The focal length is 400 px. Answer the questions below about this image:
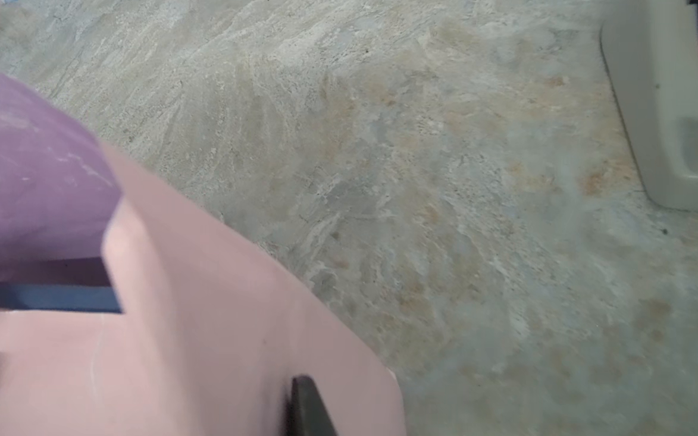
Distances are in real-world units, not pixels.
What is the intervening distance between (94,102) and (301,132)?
0.768 feet

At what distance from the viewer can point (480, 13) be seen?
0.951ft

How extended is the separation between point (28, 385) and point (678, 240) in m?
0.271

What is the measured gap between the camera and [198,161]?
0.294m

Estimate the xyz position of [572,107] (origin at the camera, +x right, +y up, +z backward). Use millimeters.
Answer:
(122, 60, -251)

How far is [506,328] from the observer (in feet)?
0.713

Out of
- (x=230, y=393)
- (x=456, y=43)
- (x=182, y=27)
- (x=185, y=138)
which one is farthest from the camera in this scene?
(x=182, y=27)

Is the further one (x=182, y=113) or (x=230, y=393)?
(x=182, y=113)

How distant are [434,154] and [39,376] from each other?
0.727ft

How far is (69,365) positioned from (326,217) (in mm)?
161

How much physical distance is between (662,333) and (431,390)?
0.098m

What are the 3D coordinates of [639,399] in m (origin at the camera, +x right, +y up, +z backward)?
(0.114, -0.067, -0.201)

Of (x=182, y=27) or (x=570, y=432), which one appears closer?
(x=570, y=432)

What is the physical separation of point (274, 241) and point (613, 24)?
0.223m

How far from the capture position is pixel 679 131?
20.7 centimetres

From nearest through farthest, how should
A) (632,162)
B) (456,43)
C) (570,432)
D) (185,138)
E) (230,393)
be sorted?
(230,393)
(570,432)
(632,162)
(456,43)
(185,138)

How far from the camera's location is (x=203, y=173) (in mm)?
290

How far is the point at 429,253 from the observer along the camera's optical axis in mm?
237

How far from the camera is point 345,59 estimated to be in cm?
30.1

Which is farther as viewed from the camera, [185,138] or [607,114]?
[185,138]

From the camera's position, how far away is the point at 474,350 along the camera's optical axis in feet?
0.710

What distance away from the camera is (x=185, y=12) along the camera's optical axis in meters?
0.370

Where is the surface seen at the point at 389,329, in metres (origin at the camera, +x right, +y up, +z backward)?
(0.018, -0.053, -0.226)
